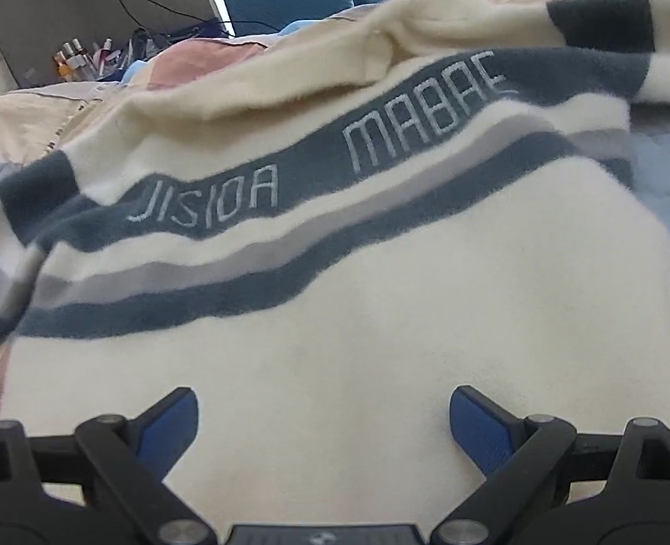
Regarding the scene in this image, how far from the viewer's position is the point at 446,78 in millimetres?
347

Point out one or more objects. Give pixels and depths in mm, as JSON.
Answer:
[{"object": "cream sweater", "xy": [350, 371], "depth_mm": 212}]

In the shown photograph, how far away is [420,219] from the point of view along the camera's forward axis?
10.36 inches

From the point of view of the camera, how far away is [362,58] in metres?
0.413

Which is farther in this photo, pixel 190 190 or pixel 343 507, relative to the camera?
pixel 190 190

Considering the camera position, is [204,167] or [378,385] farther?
[204,167]

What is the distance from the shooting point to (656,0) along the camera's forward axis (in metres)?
0.274

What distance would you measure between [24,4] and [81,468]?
1563 mm

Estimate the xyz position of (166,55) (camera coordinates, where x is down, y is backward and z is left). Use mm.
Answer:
(-313, -602, 241)

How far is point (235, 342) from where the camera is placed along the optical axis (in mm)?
255

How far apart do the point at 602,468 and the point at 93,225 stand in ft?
1.321

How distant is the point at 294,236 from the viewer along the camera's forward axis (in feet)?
1.013

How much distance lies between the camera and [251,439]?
0.206 m

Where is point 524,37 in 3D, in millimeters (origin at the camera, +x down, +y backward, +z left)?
(-202, -349, -163)

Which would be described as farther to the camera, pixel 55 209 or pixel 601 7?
pixel 55 209

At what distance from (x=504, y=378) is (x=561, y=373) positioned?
0.023 m

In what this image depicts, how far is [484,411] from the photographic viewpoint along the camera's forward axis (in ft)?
0.365

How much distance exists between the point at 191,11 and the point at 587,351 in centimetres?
151.4
